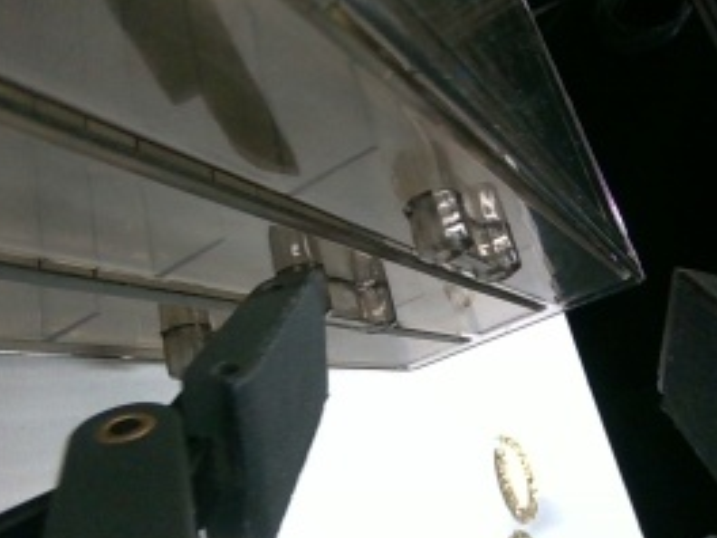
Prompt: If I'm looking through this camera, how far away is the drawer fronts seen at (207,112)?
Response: approx. 7.7 cm

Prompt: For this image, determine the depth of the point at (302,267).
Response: approx. 10.2 cm

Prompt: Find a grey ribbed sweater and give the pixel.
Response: not visible

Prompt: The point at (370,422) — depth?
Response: approx. 22.1 cm

